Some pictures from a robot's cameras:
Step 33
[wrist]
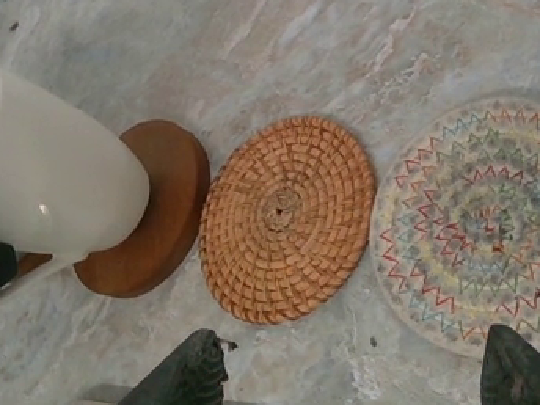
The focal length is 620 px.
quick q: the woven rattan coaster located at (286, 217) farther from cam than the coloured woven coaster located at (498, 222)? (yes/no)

Yes

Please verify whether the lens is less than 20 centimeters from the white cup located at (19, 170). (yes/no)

No

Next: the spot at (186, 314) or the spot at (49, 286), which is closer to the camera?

The spot at (186, 314)

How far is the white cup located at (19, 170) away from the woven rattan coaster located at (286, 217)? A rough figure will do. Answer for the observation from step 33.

About 12 centimeters

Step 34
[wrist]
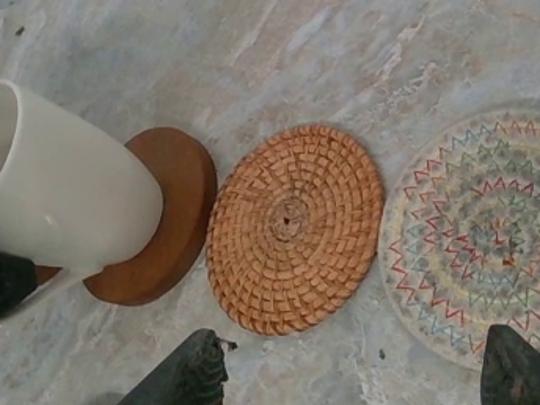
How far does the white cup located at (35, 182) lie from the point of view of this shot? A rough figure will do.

About 29 centimeters

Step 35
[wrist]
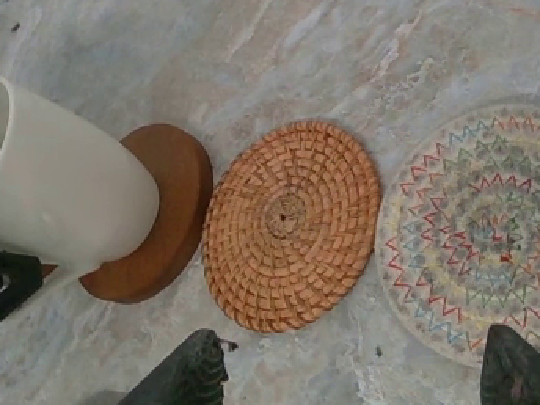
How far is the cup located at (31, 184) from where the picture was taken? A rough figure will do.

About 29 centimeters

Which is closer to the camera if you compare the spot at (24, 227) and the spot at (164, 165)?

The spot at (24, 227)

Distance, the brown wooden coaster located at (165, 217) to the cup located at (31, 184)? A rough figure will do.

About 8 centimeters

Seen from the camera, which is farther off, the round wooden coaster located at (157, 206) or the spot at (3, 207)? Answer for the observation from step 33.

The round wooden coaster located at (157, 206)

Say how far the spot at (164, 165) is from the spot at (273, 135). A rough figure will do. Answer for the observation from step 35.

About 8 centimeters

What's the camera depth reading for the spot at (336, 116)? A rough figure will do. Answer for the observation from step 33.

About 32 centimeters

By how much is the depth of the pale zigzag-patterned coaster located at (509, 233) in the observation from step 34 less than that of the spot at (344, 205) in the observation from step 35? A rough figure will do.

5 centimeters

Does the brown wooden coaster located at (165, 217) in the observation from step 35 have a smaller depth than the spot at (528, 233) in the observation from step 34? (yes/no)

No

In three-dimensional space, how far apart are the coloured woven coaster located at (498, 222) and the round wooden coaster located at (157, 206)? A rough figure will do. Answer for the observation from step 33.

About 20 centimeters

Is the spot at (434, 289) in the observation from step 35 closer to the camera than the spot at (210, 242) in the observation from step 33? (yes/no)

Yes

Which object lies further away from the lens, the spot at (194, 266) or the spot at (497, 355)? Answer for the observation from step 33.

The spot at (194, 266)

